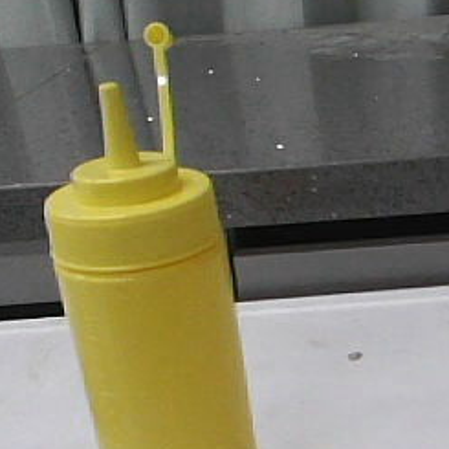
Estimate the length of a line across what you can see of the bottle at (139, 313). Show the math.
Real size ≈ 5.9 cm
Opposite edges: (73, 330), (231, 290)
Size in the image = √((231 − 73)² + (330 − 290)²) = 163 px
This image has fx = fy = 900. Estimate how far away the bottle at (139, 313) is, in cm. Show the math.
Distance from the camera = focal length × real size / size in the image = 900 × 5.9 / 163 = 32.6 cm
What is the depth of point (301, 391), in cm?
50.9
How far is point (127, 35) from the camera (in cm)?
112.9
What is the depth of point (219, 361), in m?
0.351
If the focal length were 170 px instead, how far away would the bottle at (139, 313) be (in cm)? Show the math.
Distance from the camera = focal length × real size / size in the image = 170 × 5.9 / 163 = 6.2 cm
